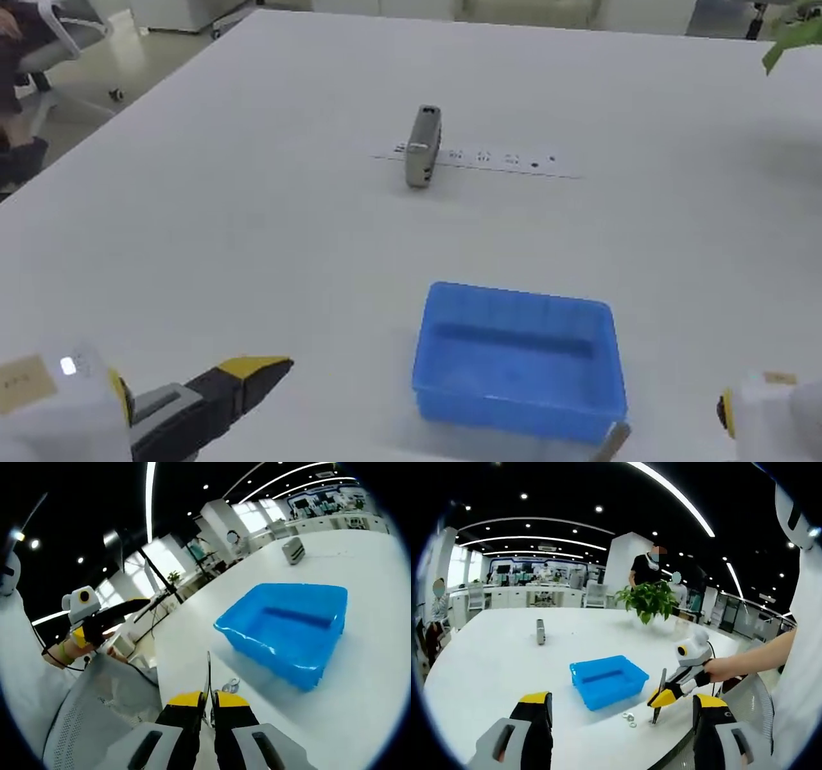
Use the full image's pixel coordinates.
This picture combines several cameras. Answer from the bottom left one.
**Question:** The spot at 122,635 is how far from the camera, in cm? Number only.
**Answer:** 374.1

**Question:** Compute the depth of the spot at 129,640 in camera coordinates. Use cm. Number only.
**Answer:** 392.8

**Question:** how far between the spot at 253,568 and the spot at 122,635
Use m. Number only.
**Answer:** 4.358

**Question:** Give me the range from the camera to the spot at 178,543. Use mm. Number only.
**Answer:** 1833

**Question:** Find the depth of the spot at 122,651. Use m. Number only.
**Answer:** 3.448

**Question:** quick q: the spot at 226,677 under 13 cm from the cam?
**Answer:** No

